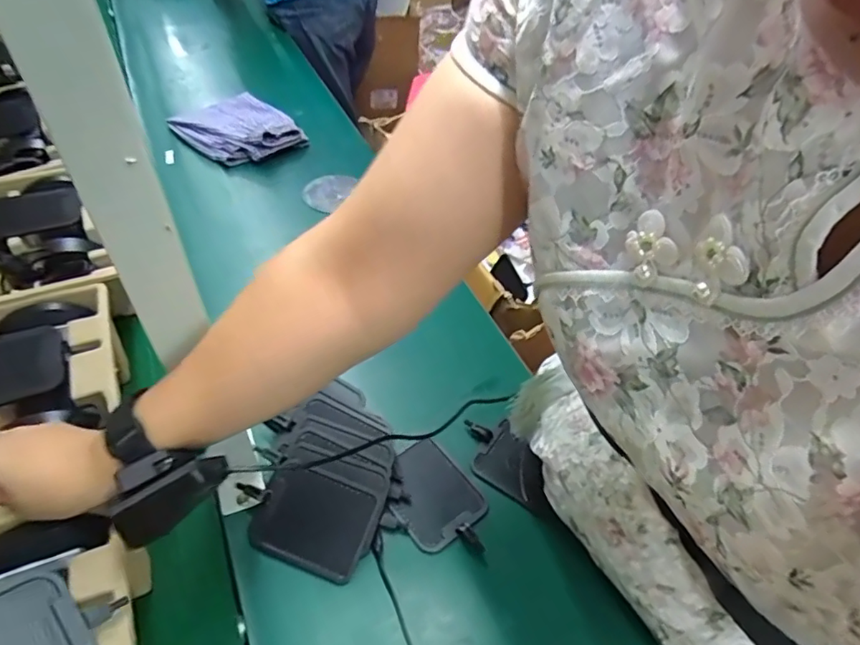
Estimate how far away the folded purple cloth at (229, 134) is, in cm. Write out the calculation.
Opposite edges: (167, 119), (307, 144)
Real size: about 23.7 cm
Apparent size = sqrt((307 - 167)^2 + (144 - 119)^2) = 142 px
Focal length: about 540 px
Distance = focal length * real size / apparent size = 540 * 23.7 / 142 = 90.1 cm
